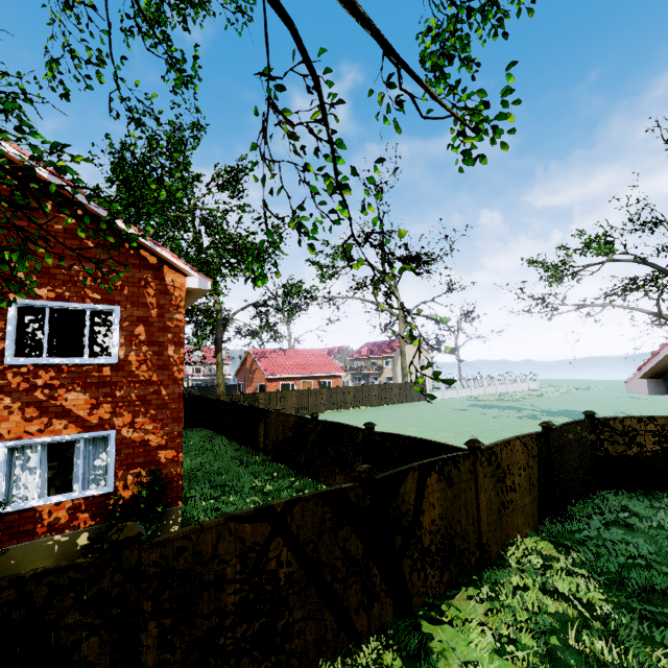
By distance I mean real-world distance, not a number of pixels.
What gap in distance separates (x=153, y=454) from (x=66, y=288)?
14.7ft

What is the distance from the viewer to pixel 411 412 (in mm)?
30547

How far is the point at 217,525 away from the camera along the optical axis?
4.05 m

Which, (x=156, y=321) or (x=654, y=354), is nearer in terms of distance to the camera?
(x=654, y=354)

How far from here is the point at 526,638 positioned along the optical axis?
5.00 meters

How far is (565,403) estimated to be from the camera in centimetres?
3600

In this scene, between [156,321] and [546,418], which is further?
[546,418]

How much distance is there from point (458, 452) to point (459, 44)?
24.1ft

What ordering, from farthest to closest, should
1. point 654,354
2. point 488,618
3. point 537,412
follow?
point 537,412, point 654,354, point 488,618

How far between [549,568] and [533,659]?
8.38 feet

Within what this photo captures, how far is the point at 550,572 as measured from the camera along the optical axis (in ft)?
21.3

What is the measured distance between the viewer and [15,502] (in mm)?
7004

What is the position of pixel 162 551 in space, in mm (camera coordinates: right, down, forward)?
(-1900, 2408, 3695)

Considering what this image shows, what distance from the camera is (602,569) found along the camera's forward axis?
6.37 metres

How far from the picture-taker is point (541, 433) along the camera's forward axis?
8828mm

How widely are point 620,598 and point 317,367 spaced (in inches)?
1405

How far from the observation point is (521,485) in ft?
26.3

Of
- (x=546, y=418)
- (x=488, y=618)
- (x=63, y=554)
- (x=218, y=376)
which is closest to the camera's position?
(x=488, y=618)

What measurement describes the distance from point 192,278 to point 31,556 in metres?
6.97

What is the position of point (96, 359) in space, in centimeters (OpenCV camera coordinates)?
(-564, 61, 794)

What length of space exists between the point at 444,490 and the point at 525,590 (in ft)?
7.37

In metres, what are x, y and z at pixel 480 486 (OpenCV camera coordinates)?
(3.05, 3.19, 6.96)

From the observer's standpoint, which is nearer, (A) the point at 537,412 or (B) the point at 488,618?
(B) the point at 488,618
